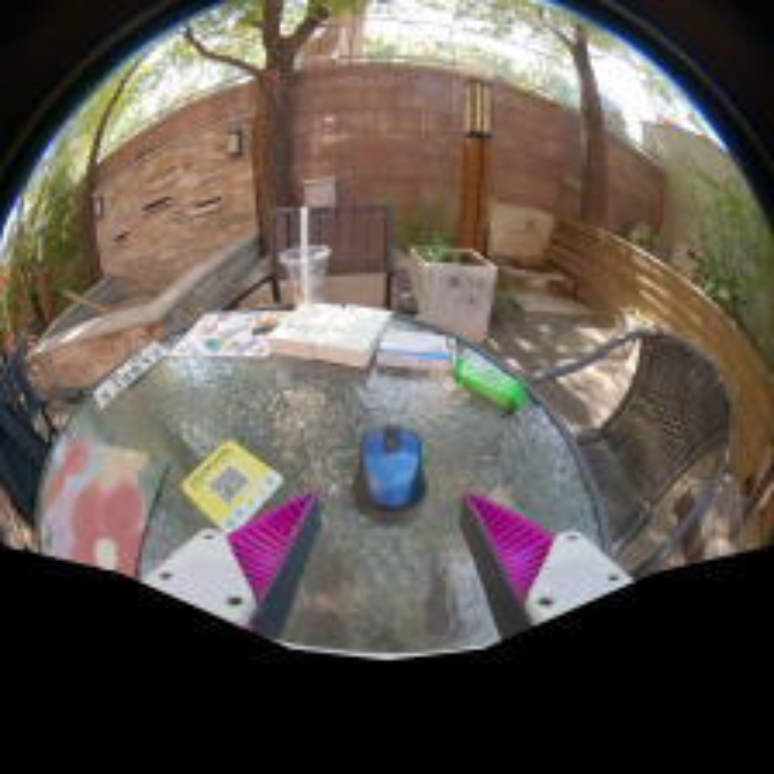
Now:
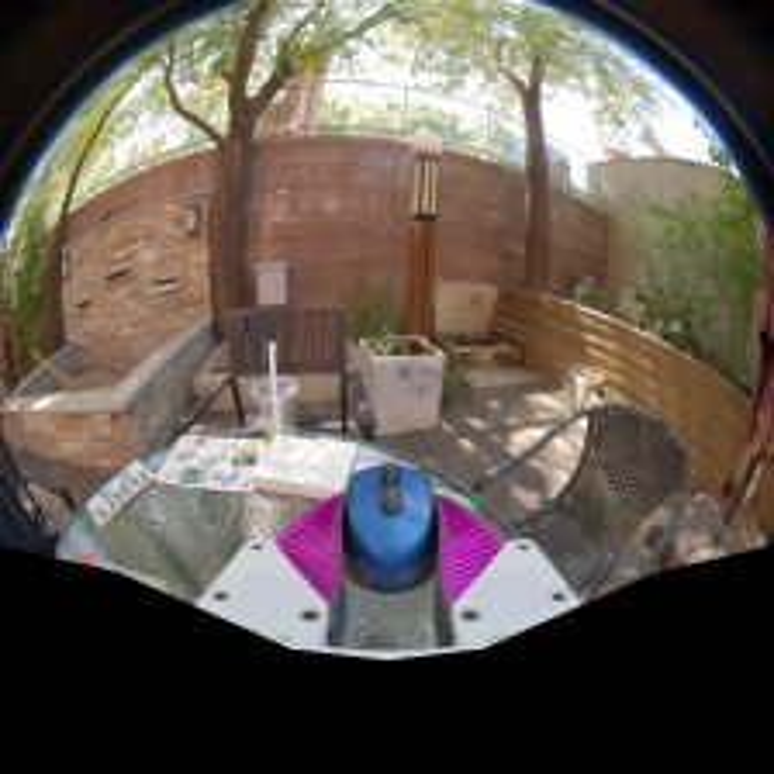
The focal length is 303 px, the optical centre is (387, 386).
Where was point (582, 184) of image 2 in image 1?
[637, 137]
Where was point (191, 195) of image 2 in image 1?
[232, 122]
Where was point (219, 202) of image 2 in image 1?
[261, 124]
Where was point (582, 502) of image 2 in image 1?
[626, 438]
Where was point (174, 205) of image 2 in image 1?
[214, 132]
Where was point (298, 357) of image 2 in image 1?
[343, 255]
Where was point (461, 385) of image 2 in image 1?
[512, 306]
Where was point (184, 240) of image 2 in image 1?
[226, 162]
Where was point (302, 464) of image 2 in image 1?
[325, 326]
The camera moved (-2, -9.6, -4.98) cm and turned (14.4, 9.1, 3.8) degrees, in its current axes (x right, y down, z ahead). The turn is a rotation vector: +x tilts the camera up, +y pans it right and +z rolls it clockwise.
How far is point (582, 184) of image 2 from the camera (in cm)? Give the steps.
Match in image 1: (637, 137)
Lens distortion: too large to triangulate
Estimated depth ~ 329.2 cm
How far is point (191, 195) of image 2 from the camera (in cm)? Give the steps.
Match in image 1: (232, 122)
Lens distortion: too large to triangulate
Estimated depth ~ 207.9 cm
